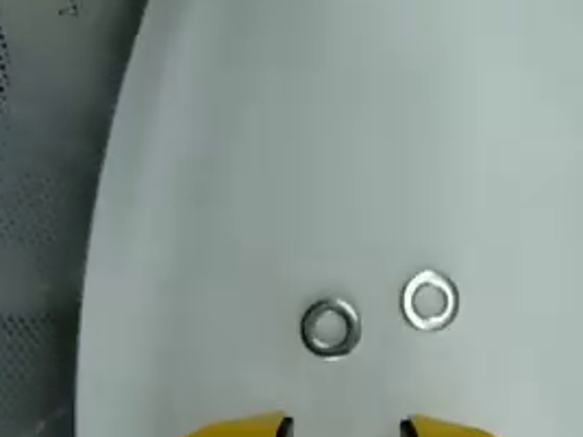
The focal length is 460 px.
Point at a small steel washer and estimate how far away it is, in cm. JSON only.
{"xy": [338, 307], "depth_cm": 14.7}
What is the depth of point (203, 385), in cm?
14.3
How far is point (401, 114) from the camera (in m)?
0.162
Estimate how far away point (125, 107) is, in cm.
17.0
